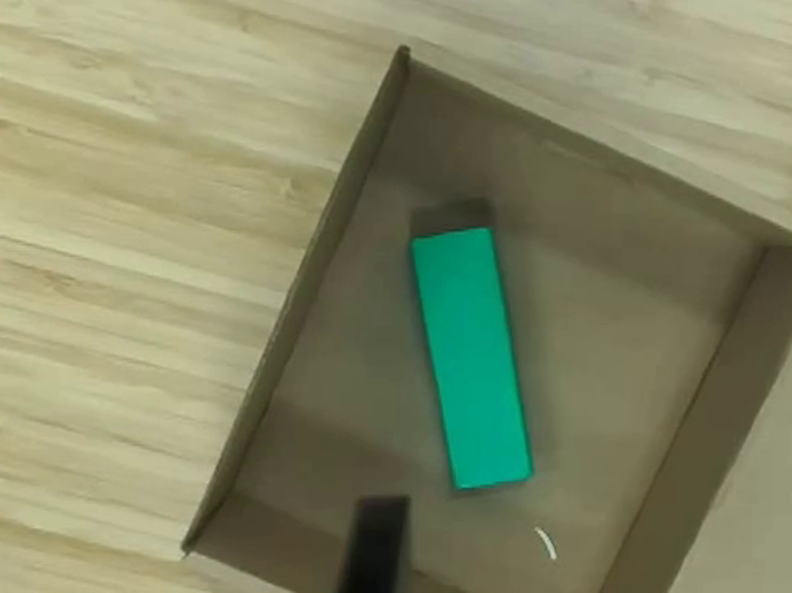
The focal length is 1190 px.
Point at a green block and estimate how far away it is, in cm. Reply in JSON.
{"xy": [450, 256], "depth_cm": 40.5}
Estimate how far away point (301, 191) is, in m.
0.416
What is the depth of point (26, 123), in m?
0.407
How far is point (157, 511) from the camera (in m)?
0.435
